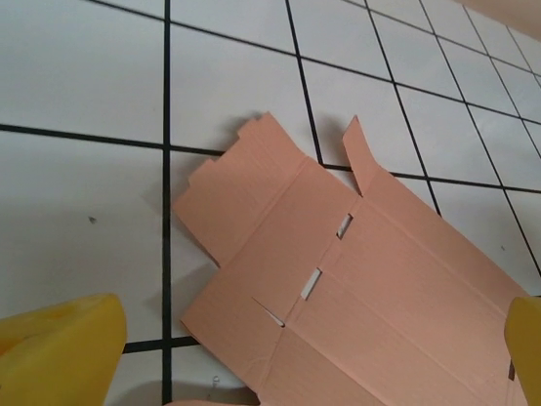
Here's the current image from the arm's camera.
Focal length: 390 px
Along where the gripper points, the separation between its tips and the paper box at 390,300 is 0.105 m.
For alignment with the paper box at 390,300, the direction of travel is right.
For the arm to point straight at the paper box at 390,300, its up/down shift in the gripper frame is 0.098 m down.
